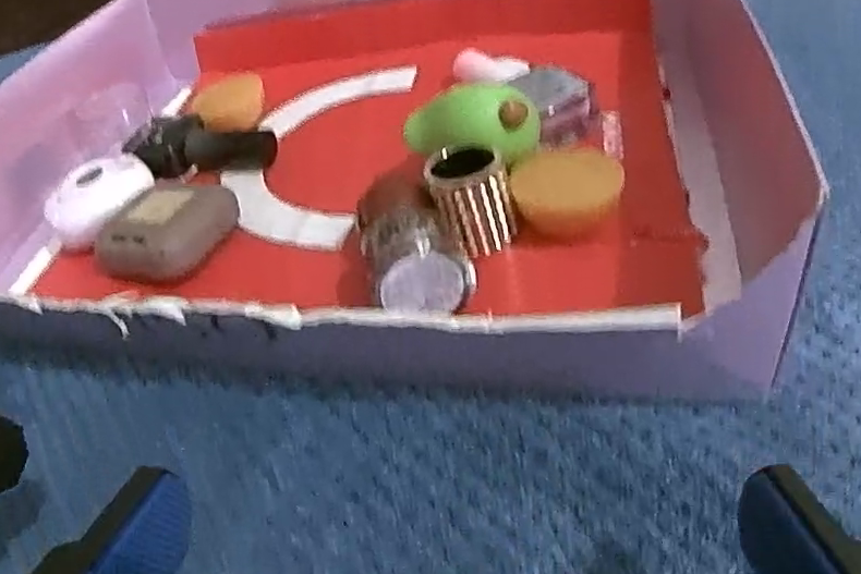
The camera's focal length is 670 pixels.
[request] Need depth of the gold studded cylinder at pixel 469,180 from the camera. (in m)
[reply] The gold studded cylinder at pixel 469,180 sits about 0.201 m away.
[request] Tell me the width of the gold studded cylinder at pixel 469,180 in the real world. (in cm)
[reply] Just about 2.3 cm.
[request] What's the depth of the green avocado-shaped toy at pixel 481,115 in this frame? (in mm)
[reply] Approximately 218 mm.
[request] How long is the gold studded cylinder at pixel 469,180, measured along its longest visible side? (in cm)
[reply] 3.7 cm or so.
